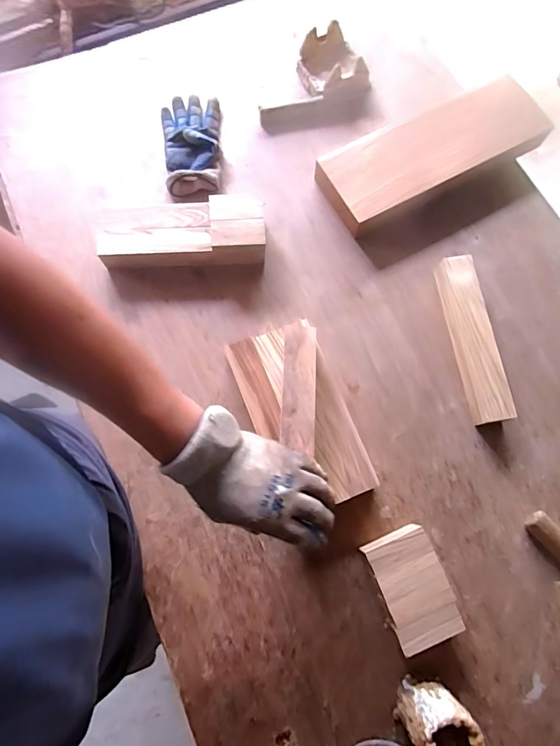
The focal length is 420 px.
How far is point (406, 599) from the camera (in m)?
0.51
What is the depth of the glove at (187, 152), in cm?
72.3
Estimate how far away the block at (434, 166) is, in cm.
69.7
